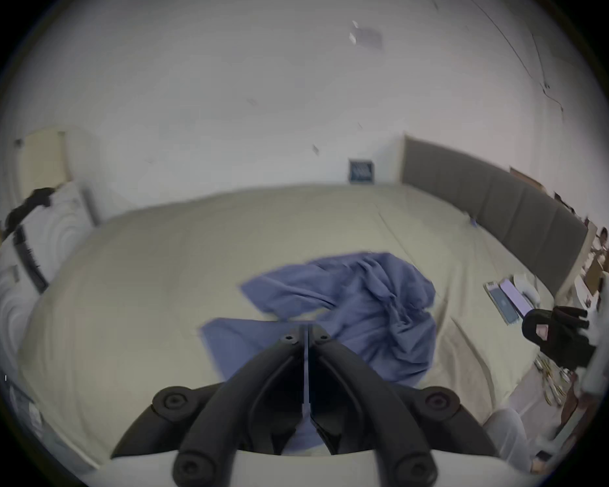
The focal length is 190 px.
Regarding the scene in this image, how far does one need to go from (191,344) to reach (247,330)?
0.393ft

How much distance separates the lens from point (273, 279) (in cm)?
45.1

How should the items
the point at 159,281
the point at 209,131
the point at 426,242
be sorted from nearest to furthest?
the point at 159,281 → the point at 426,242 → the point at 209,131

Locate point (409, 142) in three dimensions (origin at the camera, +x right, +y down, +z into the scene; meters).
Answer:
(0.716, -0.695, 1.020)

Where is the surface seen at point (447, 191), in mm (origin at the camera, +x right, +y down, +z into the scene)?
(779, -286, 795)

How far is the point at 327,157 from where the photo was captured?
3.370 feet

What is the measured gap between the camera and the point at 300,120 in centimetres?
89.3

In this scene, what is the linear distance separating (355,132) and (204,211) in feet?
3.23

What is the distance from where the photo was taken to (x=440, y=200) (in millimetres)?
866

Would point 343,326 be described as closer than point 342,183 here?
Yes

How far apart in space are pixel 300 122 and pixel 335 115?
0.22 meters

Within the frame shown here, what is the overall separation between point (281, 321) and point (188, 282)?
284 mm

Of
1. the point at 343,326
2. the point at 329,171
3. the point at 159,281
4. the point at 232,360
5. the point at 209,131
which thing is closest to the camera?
the point at 232,360

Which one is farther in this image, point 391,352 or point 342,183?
point 342,183

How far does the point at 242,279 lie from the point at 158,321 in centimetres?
24.0

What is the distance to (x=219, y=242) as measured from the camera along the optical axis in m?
0.62

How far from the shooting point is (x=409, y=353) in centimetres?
25.8

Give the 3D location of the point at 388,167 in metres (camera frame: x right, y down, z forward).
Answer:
(0.566, -0.515, 1.113)

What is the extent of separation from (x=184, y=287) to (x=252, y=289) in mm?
192

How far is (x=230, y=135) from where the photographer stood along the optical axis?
868mm

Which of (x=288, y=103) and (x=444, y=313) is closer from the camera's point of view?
(x=444, y=313)

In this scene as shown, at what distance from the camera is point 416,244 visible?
60.0 cm

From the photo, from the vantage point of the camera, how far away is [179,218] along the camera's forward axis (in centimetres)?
83.7
